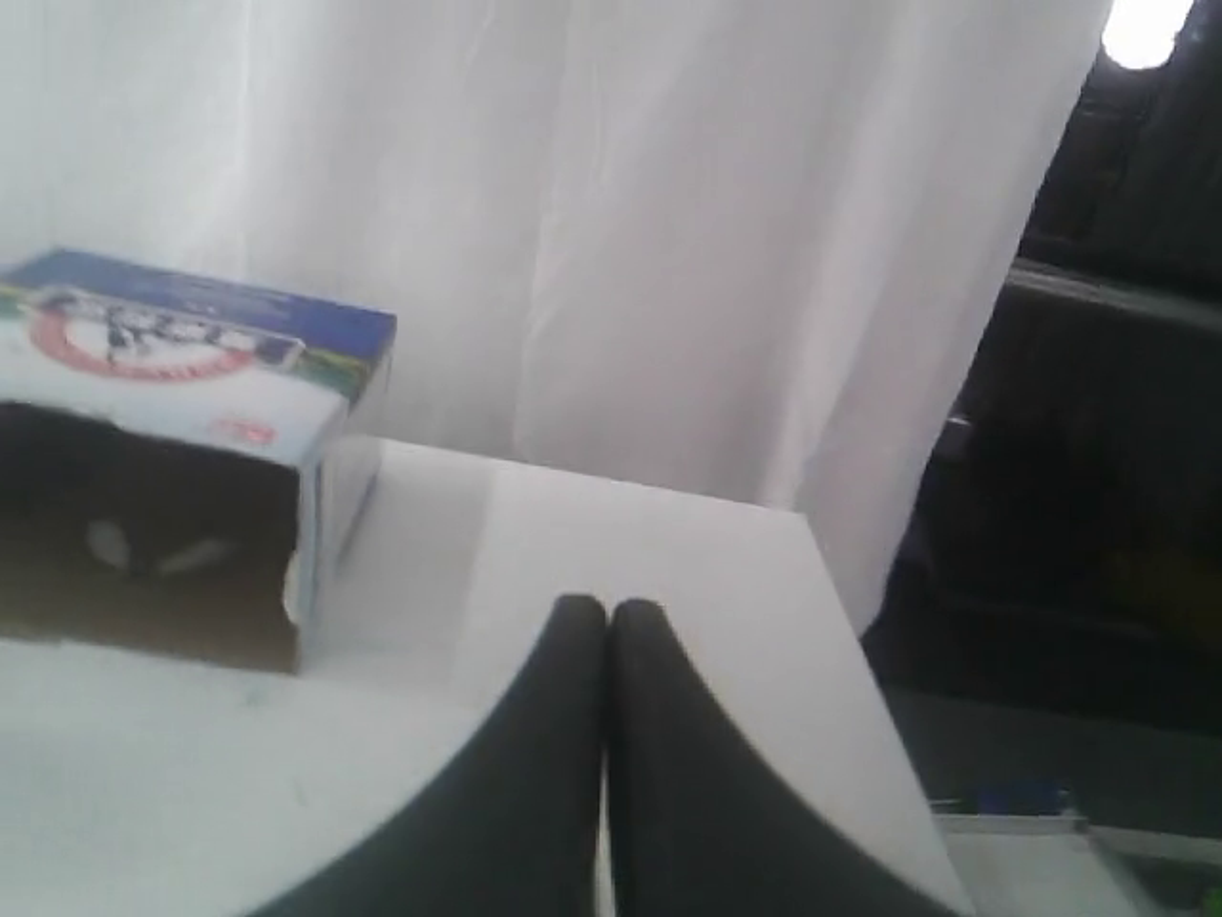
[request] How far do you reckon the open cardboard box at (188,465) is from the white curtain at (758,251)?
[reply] 50.2cm.
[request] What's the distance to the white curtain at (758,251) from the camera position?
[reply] 80.4cm.
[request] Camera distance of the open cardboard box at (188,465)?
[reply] 47.1cm.
